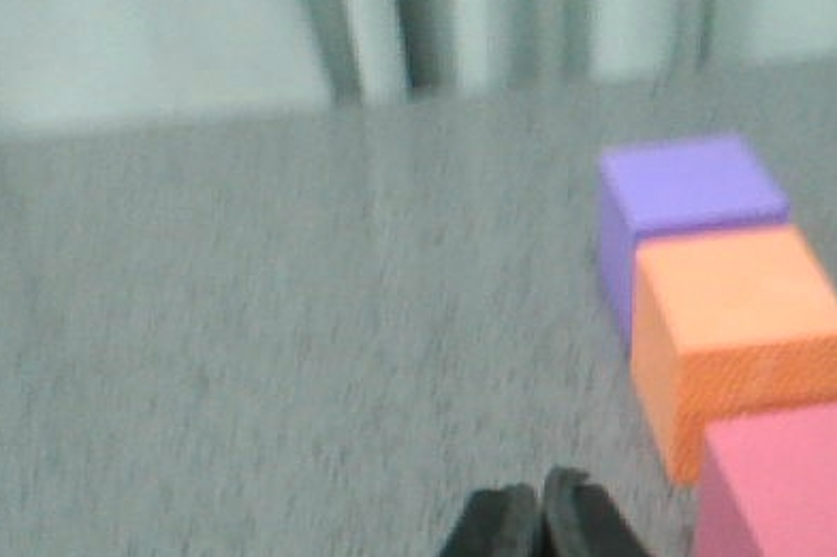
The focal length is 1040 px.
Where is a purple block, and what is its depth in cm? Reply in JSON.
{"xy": [701, 184], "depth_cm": 41.8}
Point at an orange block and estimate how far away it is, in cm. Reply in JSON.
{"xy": [744, 329], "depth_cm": 34.0}
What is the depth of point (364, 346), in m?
0.439
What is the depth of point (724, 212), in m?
0.400
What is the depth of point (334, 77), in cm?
64.9
